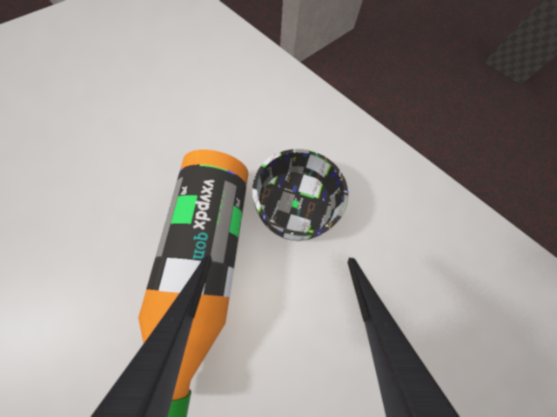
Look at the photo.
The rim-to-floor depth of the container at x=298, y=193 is 32 mm.
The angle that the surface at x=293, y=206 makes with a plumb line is 90°.
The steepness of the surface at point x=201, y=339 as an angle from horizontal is 52°.
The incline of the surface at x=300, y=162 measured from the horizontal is 84°.
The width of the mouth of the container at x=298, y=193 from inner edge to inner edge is 82 mm.
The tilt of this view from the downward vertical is 22°.
